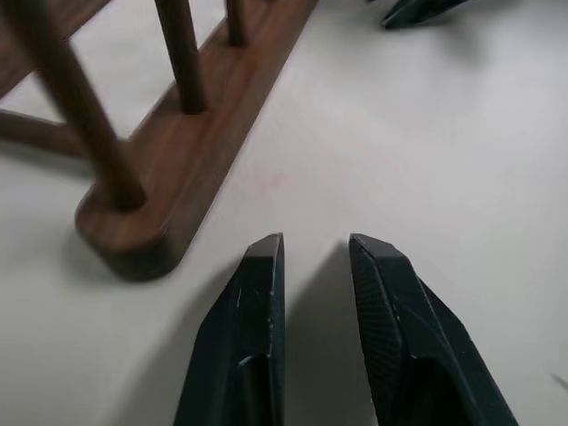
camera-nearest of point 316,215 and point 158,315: point 158,315
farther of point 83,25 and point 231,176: point 83,25
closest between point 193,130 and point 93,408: point 93,408
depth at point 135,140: 11.8cm
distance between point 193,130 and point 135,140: 1.9cm
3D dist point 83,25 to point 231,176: 11.1cm
